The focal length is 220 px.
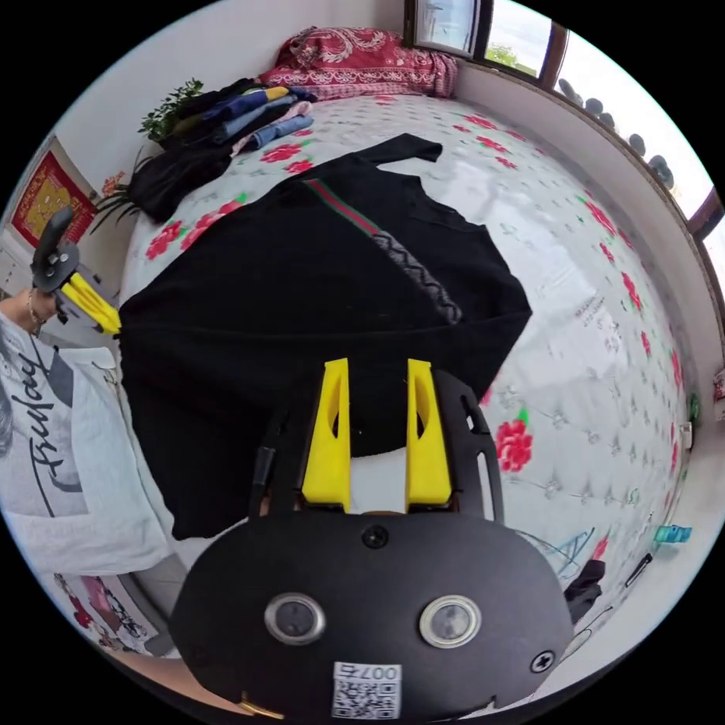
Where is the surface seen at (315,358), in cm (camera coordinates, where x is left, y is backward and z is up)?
(5.5, -25.2, 0.5)

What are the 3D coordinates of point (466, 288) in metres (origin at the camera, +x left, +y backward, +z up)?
(-0.145, -0.278, 0.104)

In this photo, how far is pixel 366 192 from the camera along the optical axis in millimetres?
329

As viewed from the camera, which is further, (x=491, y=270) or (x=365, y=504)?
(x=491, y=270)

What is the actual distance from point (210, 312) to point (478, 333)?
36.7 centimetres

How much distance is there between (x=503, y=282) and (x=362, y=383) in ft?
0.827

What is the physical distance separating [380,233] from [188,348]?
12.77 inches

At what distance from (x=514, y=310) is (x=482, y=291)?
0.054 metres

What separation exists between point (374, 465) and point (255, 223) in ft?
1.363

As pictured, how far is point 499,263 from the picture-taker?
0.293 m

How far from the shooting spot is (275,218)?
1.022 ft

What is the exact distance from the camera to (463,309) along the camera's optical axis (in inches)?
10.70

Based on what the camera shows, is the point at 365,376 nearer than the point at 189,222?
Yes

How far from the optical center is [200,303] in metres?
0.269

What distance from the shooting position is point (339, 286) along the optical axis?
278mm

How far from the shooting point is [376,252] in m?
0.294

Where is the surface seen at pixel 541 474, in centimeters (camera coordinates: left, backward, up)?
(-25.5, -22.5, -15.7)

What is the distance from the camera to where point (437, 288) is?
0.280 meters

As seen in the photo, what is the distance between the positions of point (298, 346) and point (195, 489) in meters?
0.244

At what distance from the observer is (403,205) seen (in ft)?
1.058

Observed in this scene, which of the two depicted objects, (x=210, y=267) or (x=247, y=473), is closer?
(x=247, y=473)
